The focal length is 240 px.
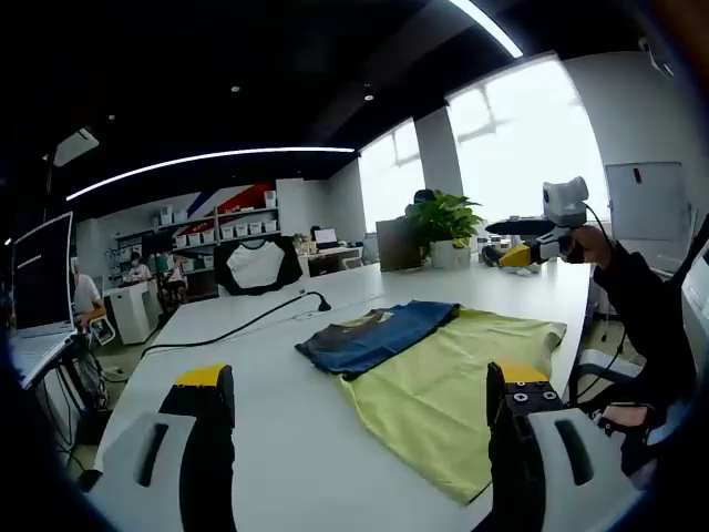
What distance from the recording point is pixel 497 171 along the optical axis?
7.122 ft

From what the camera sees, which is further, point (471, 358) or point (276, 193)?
point (276, 193)

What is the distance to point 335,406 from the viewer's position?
24.8 centimetres

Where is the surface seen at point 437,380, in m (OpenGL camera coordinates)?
(0.099, -0.156, -0.269)

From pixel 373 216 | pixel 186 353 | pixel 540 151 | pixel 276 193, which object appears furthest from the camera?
pixel 276 193

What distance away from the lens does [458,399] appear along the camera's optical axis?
8.80 inches

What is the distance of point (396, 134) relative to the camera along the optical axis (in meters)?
3.489

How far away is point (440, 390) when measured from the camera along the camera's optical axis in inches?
9.75

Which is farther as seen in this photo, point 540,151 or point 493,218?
point 493,218

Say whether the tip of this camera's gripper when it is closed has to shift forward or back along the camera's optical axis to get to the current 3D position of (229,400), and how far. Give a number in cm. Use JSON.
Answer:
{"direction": "back", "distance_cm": 4.2}

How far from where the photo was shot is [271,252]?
3.989 feet

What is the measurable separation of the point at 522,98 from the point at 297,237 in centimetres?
346.8

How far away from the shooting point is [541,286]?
1.775 ft

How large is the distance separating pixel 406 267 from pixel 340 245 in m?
2.701

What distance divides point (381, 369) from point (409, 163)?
3598mm

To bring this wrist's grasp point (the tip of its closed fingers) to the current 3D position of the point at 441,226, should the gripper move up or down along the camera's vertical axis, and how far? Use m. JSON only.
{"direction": "up", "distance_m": 0.210}

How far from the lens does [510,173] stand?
2.046 m

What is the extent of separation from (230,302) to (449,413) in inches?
36.34

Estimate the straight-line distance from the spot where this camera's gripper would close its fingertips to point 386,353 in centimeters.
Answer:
25.9

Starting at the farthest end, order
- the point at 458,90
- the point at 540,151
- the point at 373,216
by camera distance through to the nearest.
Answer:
1. the point at 373,216
2. the point at 458,90
3. the point at 540,151

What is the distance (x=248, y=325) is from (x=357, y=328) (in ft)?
0.912

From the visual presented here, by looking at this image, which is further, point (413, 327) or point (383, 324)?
point (383, 324)

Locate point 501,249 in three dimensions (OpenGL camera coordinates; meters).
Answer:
(0.655, 0.061, -0.957)

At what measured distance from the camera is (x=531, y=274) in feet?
2.236

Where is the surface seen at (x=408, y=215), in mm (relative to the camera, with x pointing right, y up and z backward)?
(224, 231, -1107)

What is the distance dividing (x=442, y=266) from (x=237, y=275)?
39.94 inches

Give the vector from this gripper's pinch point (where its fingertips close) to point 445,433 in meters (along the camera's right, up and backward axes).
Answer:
(0.086, -0.121, -0.052)
